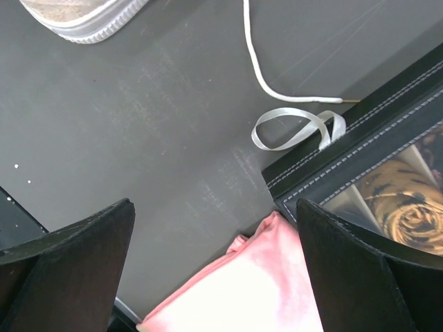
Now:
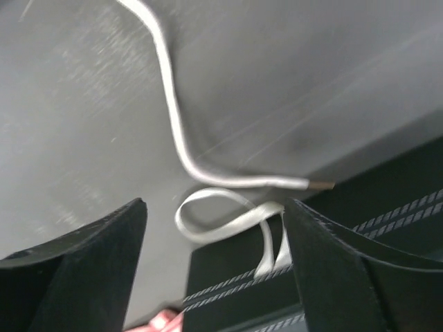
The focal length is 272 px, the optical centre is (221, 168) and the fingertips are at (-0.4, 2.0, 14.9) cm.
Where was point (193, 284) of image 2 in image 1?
[270, 177]
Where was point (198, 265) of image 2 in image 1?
[271, 171]
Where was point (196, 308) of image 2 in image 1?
[280, 181]
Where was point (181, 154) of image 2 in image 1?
[259, 80]
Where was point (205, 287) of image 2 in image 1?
[282, 171]
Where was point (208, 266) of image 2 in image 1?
[280, 166]
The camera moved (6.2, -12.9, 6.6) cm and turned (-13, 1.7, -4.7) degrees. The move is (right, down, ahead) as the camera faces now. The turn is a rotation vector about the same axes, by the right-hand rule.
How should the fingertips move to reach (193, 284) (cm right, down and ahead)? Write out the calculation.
Same point in image 1: (270, 177)
Lens distortion: small
Corrected for the turn = (270, 177) rotated by (13, -1.7, 4.7) degrees = (264, 119)
Shift in y = 119 - 284 = -165 px
Pixels from centre = 119 - 168 = -49 px
Depth = (focal length * move down - pixels from centre * move ahead) / shift = (272 * (-12.9) - (-49) * 6.6) / (-165) = (-3508.8 - (-323.4)) / (-165) = -3185.4 / (-165) = 19.3 cm
Right of the camera = (x - centre x) * depth / focal length = (193 - 221) * 19.3 / 272 = -2.0 cm
Down from the camera = (y - centre y) * depth / focal length = (284 - 168) * 19.3 / 272 = 8.2 cm
From the fingertips = (right, down, depth) - fingertips = (-2.0, 8.2, 19.3) - (-0.4, 2.0, 14.9) = (-1.6, 6.2, 4.4) cm
Is that point where the fingertips would close? no
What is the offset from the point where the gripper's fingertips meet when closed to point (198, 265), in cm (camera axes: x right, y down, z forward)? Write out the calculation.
Same point in image 1: (271, 171)
Lens distortion: small
Corrected for the turn = (271, 171) rotated by (13, -1.7, 4.7) degrees = (266, 112)
Shift in y = 112 - 265 = -153 px
Pixels from centre = 112 - 168 = -56 px
Depth = (focal length * move down - pixels from centre * move ahead) / shift = (272 * (-12.9) - (-56) * 6.6) / (-153) = (-3508.8 - (-369.6)) / (-153) = -3139.2 / (-153) = 20.5 cm
Right of the camera = (x - centre x) * depth / focal length = (198 - 221) * 20.5 / 272 = -1.7 cm
Down from the camera = (y - centre y) * depth / focal length = (265 - 168) * 20.5 / 272 = 7.3 cm
From the fingertips = (right, down, depth) - fingertips = (-1.7, 7.3, 20.5) - (-0.4, 2.0, 14.9) = (-1.3, 5.3, 5.6) cm
Is that point where the fingertips would close? no
